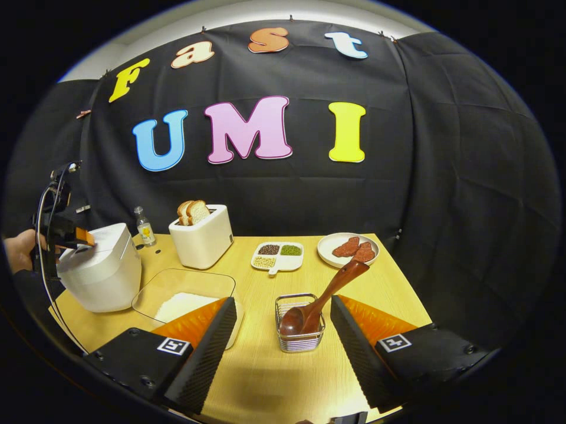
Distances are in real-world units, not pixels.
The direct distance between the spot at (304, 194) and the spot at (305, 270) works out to 0.372 m.
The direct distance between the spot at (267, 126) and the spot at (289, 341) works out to 0.743 m.
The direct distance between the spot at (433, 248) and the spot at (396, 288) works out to 0.468 m.
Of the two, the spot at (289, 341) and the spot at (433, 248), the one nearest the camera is the spot at (289, 341).
